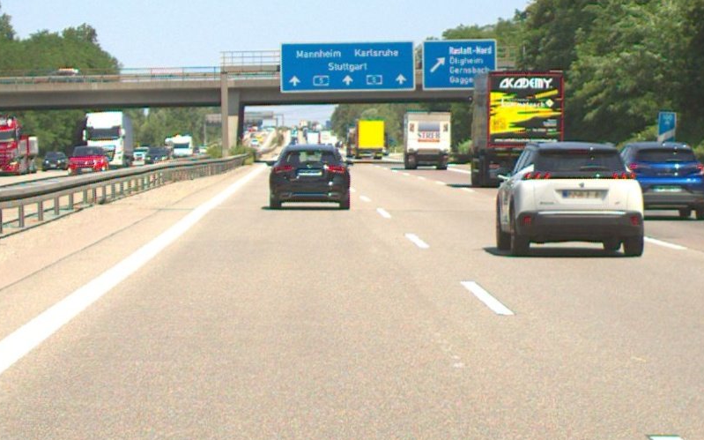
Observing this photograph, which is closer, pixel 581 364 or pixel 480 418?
pixel 480 418

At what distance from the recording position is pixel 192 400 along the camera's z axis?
1757 cm

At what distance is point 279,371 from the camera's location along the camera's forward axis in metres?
20.0

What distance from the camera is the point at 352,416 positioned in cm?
1670

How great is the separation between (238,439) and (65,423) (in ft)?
3.82

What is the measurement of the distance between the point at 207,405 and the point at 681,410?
2703 mm

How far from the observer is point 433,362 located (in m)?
20.7

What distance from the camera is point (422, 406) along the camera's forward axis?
17307mm

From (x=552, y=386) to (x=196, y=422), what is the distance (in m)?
3.34

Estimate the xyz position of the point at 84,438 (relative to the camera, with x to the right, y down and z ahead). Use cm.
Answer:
(-136, 110, 1531)

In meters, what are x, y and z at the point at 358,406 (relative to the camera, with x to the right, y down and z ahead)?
(0.04, 1.06, 17.38)

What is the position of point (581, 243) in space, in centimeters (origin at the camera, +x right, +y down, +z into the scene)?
(294, 30, 3892)

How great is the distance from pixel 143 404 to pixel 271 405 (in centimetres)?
75

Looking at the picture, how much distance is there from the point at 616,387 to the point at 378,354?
2.93 m

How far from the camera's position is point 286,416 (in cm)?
1671

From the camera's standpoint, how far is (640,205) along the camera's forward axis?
38632mm

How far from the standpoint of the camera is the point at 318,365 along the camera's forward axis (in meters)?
20.1

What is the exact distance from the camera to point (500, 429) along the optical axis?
1597 cm

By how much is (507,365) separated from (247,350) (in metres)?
2.33
